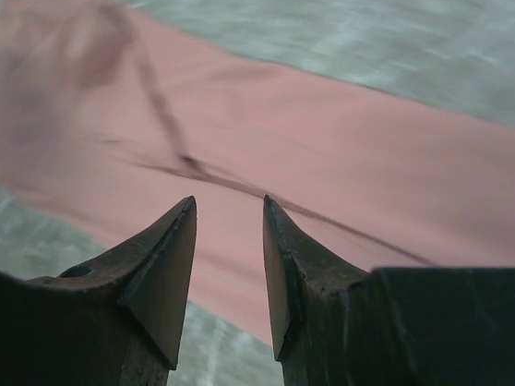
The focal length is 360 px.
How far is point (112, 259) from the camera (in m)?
0.085
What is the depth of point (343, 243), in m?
0.284
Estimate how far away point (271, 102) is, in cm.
29.9
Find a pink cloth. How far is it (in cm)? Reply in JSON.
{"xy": [392, 180], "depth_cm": 27.3}
